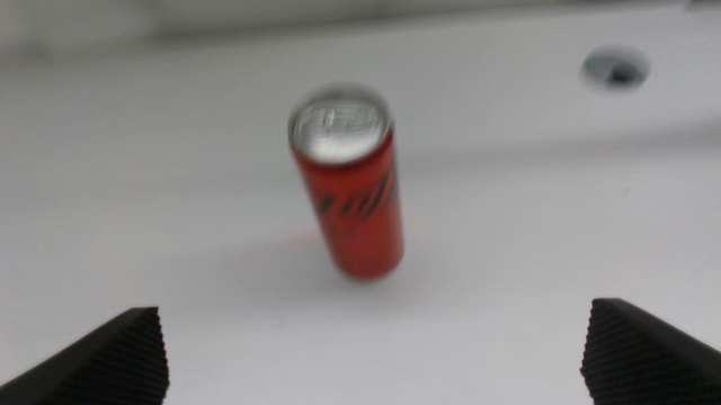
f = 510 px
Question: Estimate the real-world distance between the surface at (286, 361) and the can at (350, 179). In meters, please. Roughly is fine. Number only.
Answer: 0.15

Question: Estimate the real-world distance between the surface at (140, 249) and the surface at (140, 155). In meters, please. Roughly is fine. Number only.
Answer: 0.10

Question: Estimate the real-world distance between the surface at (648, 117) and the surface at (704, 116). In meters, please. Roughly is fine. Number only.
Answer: 0.04

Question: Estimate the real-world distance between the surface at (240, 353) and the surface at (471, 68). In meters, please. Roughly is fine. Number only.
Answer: 0.33

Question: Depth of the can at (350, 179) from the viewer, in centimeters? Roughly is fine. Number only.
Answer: 25

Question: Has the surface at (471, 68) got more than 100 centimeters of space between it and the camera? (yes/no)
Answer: no

